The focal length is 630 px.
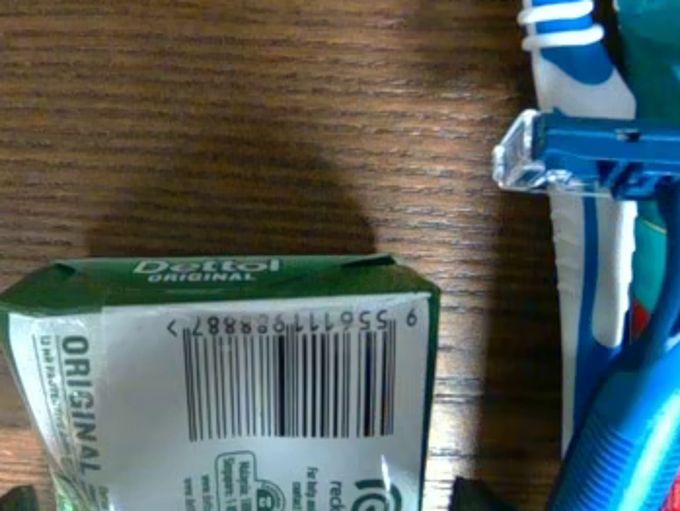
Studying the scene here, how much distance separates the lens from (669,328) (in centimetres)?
8.2

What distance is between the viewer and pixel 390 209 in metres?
0.103

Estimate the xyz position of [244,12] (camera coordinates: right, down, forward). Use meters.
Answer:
(-0.014, -0.036, 0.094)

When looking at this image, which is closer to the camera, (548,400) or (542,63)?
(542,63)

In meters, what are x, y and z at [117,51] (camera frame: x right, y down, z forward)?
(-0.033, -0.031, 0.092)

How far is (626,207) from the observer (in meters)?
0.091

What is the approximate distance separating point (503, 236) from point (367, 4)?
0.136 feet

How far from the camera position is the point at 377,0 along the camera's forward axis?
96mm

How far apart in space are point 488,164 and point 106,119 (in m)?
0.059

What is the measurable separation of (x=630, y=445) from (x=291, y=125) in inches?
2.49

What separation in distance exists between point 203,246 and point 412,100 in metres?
0.039

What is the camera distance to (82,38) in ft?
0.299

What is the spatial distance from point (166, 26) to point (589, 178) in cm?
6.1

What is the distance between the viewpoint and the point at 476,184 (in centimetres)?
10.4

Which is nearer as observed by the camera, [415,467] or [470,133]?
[415,467]

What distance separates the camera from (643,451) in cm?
8.6

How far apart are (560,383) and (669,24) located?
0.056m

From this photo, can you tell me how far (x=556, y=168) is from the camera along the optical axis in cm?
8.1

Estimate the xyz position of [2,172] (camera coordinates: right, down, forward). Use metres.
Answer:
(-0.053, -0.013, 0.094)

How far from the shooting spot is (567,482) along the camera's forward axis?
9.1cm
